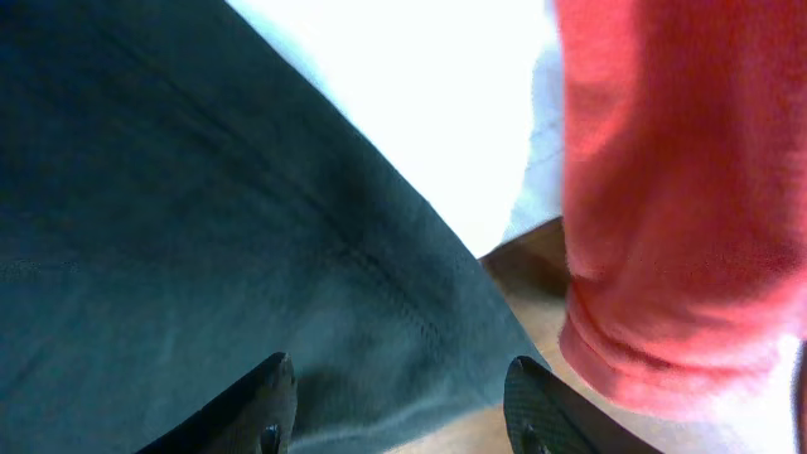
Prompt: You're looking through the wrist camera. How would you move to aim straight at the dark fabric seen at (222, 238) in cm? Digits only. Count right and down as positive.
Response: -4.7, -2.3

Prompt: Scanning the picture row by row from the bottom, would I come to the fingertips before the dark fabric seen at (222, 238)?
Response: yes

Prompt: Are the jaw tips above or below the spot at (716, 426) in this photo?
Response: above

